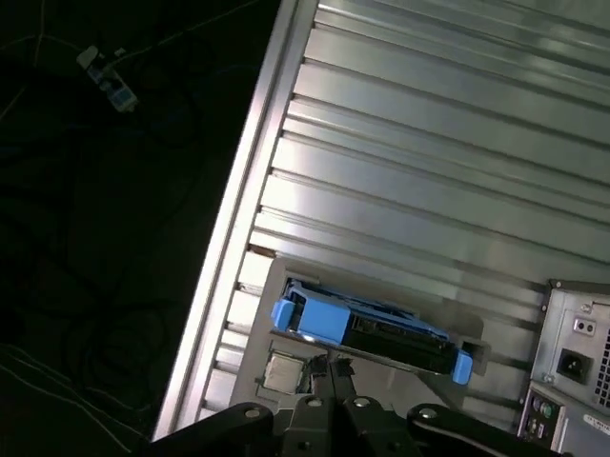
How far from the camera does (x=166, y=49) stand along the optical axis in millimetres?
1222

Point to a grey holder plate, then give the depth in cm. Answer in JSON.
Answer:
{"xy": [400, 380], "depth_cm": 35.9}

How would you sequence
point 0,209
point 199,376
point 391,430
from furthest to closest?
point 0,209 → point 199,376 → point 391,430

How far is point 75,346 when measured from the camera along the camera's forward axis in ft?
3.85

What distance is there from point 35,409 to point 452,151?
4.668 feet

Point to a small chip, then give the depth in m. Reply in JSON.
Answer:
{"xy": [283, 374], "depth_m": 0.349}

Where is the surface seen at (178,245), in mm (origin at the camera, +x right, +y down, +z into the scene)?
(-398, 38, 1189)

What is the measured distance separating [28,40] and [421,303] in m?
1.47

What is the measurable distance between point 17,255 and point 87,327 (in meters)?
0.31

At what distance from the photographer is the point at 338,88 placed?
38.5 centimetres

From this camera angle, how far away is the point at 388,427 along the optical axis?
0.10 metres

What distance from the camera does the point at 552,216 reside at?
0.38 metres

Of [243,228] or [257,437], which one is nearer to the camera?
[257,437]

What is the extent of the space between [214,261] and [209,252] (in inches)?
0.41

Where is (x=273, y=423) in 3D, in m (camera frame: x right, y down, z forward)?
(-0.009, 0.055, 0.108)

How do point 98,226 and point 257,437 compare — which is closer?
point 257,437

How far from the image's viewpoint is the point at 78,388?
117.3 centimetres

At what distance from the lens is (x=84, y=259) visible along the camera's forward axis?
3.861ft

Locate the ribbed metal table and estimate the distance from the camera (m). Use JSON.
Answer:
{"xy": [430, 144], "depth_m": 0.384}

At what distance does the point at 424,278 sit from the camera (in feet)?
1.24
